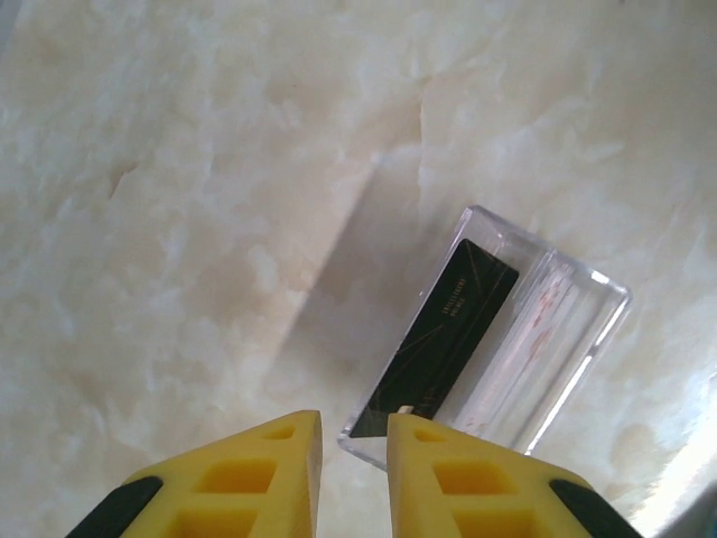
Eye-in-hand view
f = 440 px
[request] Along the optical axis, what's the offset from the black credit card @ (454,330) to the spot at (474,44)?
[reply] about 33 mm
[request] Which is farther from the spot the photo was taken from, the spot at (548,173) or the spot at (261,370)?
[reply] the spot at (261,370)
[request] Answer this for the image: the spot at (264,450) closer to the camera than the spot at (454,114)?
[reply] yes
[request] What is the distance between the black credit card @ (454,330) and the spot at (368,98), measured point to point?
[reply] about 125 mm
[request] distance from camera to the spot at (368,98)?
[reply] about 223 mm
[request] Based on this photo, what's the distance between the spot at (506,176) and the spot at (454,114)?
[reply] about 39 mm
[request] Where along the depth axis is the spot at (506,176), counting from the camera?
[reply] about 209 mm
